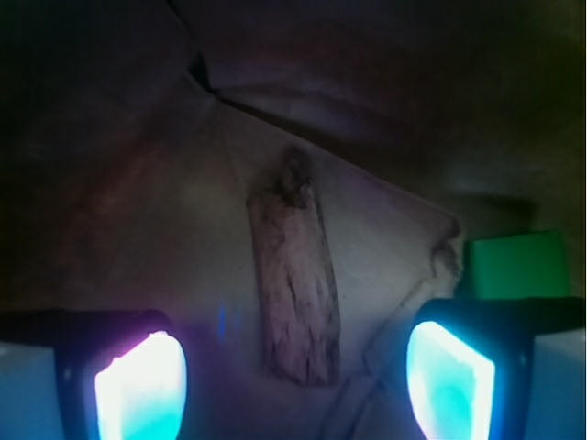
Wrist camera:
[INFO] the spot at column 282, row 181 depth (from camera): 10 cm
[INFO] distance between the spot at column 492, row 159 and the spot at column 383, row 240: 4 cm
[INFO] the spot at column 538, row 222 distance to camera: 9 cm
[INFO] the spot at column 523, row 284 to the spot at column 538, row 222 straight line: 3 cm
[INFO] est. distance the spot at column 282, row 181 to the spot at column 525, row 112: 7 cm
